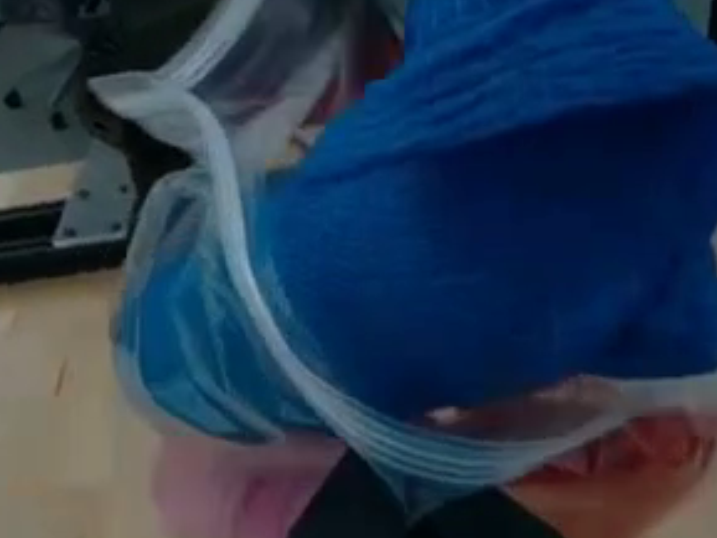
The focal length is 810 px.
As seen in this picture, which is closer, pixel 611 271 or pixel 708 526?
pixel 611 271

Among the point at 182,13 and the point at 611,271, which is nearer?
the point at 611,271

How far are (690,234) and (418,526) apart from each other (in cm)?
5.0

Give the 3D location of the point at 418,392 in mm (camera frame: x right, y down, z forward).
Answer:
(8, 16, 106)

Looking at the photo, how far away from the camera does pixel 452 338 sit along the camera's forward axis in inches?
4.05

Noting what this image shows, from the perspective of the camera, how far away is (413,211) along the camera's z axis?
10.0 centimetres

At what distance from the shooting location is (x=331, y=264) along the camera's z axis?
0.345 ft

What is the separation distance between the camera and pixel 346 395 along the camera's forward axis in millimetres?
107

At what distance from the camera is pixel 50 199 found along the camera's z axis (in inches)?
24.14

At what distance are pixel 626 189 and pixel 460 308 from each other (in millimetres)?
24

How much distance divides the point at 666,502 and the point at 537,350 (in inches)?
10.29

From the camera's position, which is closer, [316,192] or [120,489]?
[316,192]

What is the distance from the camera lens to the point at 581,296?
0.335ft

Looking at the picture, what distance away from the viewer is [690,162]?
9.4 centimetres

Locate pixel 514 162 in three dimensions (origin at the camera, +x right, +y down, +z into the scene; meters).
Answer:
(0.018, -0.012, 0.095)

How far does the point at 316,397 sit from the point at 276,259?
20mm

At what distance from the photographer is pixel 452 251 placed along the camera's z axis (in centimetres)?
10.0

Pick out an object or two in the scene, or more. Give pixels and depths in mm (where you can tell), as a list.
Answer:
- blue bandage (527, 154): 95 mm
- clear plastic bag (251, 378)
